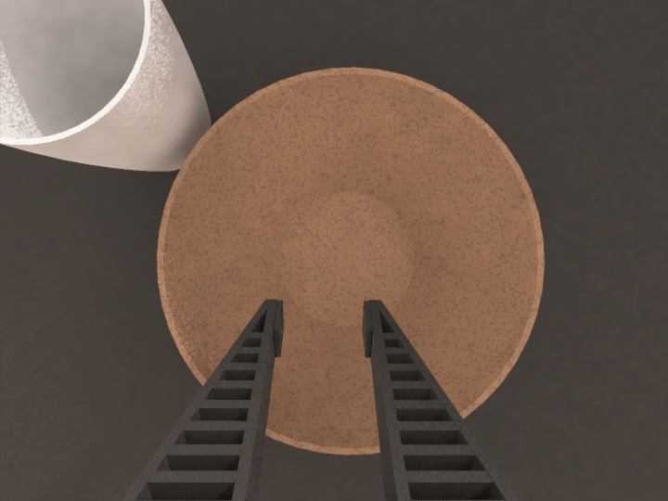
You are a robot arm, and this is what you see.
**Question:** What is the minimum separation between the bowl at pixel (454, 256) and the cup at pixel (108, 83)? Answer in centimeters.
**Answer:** 1

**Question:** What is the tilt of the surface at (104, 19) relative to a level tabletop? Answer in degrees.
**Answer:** 84

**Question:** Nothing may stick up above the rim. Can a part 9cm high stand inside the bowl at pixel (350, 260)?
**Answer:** No.

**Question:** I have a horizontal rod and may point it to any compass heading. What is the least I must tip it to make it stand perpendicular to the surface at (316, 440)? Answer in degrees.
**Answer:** 28

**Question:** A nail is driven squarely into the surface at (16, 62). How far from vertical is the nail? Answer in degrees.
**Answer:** 85

